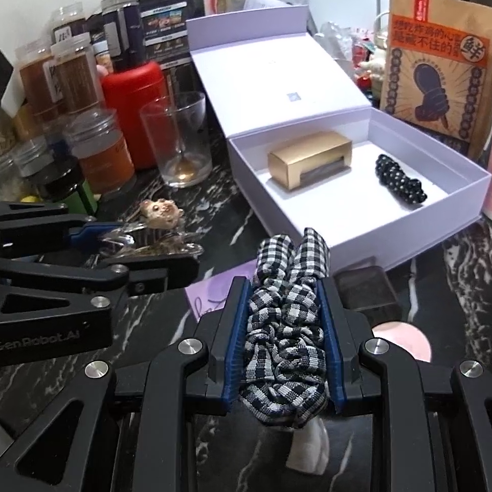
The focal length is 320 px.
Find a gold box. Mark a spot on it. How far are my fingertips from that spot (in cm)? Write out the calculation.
Where the fingertips would meet: pixel (286, 289), depth ≈ 12.9 cm
Gold box: pixel (311, 159), depth ≈ 36.8 cm
Ahead = object depth − fingertip depth = 36.8 − 12.9 = 23.9 cm
Right of the fingertips ≈ 3.1 cm
Down from the fingertips ≈ -8.7 cm
Distance = √(ahead² + right² + down²) = √(23.9² + 3.1² + (-8.7)²) = 25.6 cm
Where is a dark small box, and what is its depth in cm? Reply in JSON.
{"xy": [364, 288], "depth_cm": 21.6}
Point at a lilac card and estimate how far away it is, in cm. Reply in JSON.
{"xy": [211, 293], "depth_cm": 24.5}
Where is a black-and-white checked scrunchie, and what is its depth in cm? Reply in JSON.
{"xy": [288, 314], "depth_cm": 10.2}
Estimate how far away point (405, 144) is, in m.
0.40
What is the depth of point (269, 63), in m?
0.47
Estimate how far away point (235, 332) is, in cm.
8.7
